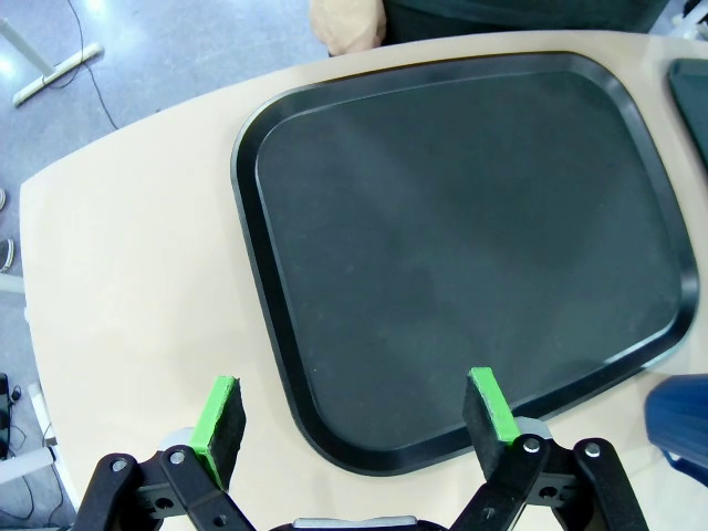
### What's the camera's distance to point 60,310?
Approx. 10 inches

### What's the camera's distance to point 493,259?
Approx. 10 inches

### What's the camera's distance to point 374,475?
Approx. 9 inches

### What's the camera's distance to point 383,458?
Approx. 9 inches

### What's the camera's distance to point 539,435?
Approx. 4 inches

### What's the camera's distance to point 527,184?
Approx. 10 inches

